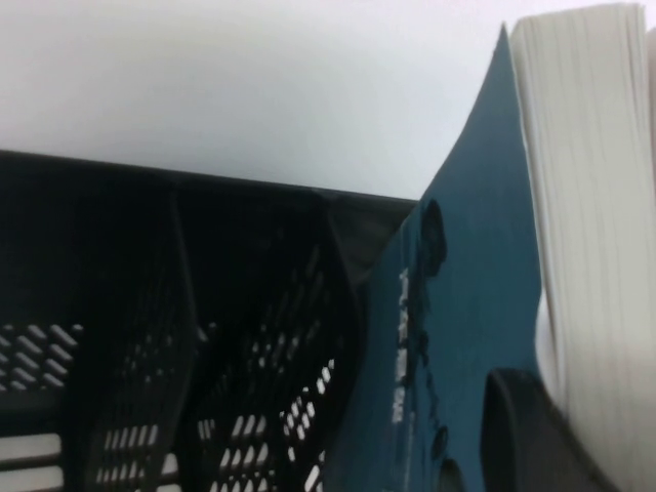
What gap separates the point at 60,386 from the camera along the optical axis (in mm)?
431

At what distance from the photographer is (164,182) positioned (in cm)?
28.7

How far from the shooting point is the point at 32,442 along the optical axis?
45.8 centimetres

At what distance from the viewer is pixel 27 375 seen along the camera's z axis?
413 mm

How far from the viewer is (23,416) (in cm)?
44.6

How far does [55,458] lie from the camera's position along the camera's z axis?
0.46 meters

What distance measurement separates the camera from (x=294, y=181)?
1.051ft

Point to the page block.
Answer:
(595, 205)
